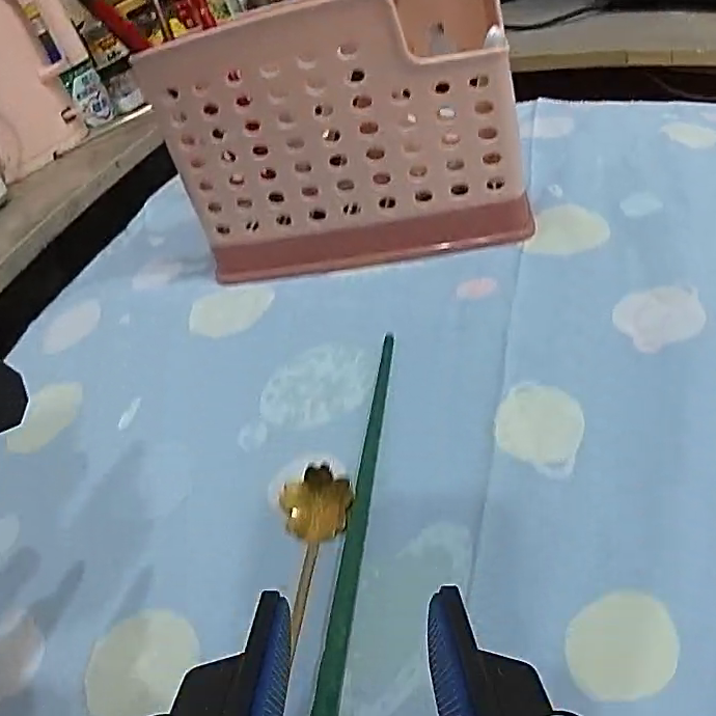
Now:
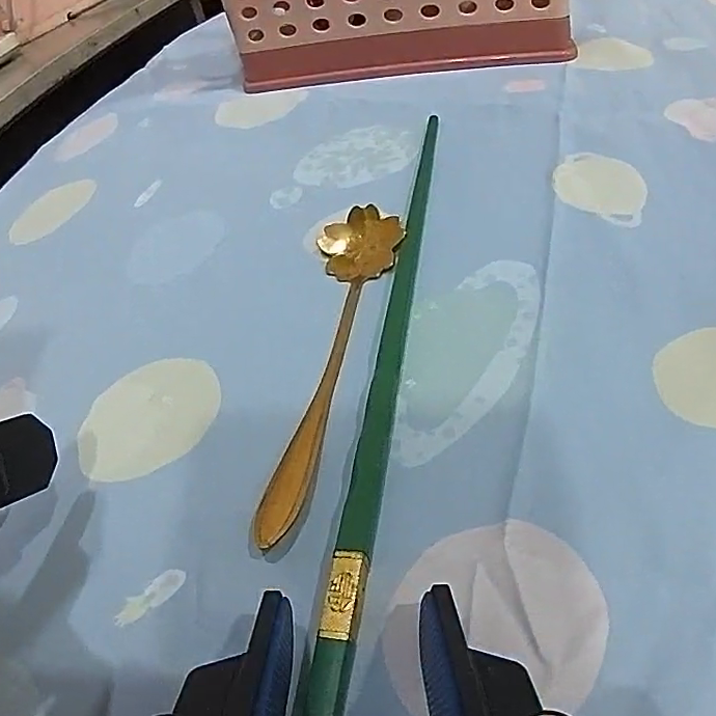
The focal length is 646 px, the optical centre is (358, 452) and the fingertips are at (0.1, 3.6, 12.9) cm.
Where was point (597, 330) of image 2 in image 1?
[519, 600]
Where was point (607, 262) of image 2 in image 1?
[536, 520]
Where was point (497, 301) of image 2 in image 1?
[433, 568]
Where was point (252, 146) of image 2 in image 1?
[222, 363]
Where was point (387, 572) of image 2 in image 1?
out of view
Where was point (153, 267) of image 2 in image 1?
[136, 502]
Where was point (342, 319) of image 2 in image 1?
[301, 583]
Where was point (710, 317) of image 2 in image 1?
[625, 577]
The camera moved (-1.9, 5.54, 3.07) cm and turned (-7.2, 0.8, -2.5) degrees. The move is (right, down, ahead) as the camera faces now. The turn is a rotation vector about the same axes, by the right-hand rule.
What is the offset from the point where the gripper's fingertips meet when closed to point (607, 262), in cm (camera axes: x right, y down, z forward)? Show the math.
In image 1: (536, 520)
Lens distortion: too large to triangulate
Estimated depth ≈ 17.5 cm
Right of the camera ≈ 7.4 cm
Down from the camera ≈ -5.6 cm
Offset = (right, down, depth) - fingertips = (7.4, -5.6, 17.5) - (0.1, 3.6, 12.9) = (7.3, -9.2, 4.6) cm
If I closed now, would that point be between the fingertips? no
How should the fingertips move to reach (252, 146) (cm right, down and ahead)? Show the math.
In image 1: (222, 363)
Lens distortion: too large to triangulate
Estimated depth ≈ 26.8 cm
Right of the camera ≈ -4.8 cm
Down from the camera ≈ -13.9 cm
Offset = (right, down, depth) - fingertips = (-4.8, -13.9, 26.8) - (0.1, 3.6, 12.9) = (-4.9, -17.5, 13.9) cm
If I closed now, would that point be between the fingertips? no
